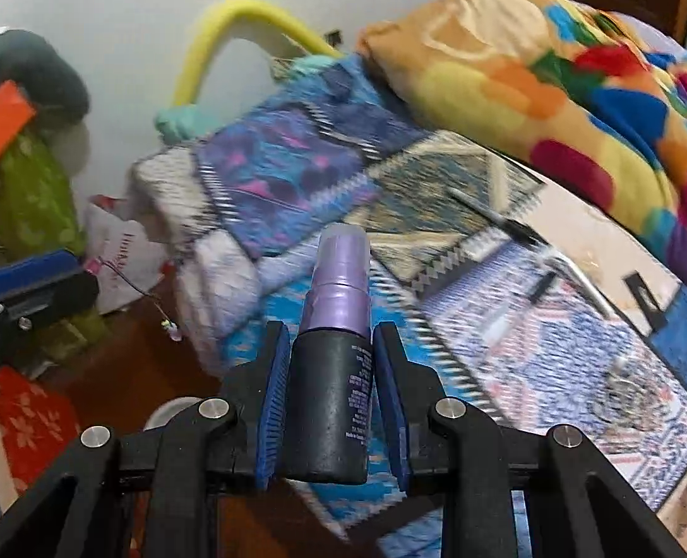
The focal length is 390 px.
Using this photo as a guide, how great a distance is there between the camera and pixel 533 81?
0.506 meters

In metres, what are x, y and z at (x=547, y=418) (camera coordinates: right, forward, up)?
(0.181, 0.299, -0.128)

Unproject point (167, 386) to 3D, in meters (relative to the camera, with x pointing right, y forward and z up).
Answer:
(-0.428, 0.867, -0.274)

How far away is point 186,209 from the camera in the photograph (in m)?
0.455

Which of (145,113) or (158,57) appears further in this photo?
(145,113)

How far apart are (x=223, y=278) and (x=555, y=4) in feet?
2.745

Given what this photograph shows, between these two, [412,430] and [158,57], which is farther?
[158,57]

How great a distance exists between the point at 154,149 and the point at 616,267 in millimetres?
1258

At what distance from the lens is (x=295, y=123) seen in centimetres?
56.1

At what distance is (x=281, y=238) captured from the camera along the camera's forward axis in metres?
0.458

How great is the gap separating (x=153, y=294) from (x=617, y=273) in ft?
3.553

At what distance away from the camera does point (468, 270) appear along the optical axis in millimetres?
396

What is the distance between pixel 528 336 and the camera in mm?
345

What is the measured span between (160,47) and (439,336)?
3.597 feet

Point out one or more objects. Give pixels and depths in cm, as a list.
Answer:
- patterned bedsheet (558, 327): 34.3 cm
- purple cap (340, 279): 13.1 cm

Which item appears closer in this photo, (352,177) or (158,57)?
(352,177)

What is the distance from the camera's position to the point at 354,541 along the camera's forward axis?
0.356 metres

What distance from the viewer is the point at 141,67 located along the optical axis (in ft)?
2.968
